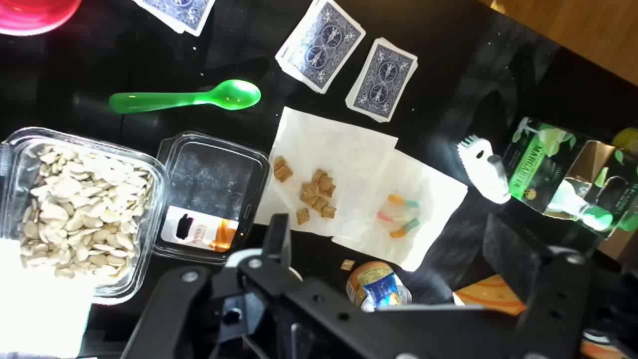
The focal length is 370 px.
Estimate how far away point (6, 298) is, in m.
0.429
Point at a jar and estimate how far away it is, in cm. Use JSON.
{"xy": [371, 283], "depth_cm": 52.9}
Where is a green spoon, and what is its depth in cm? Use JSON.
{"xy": [184, 99], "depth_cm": 41.0}
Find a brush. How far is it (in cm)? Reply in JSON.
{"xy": [483, 170], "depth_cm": 53.3}
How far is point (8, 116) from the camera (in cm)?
37.6
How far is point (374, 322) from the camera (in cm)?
8.0
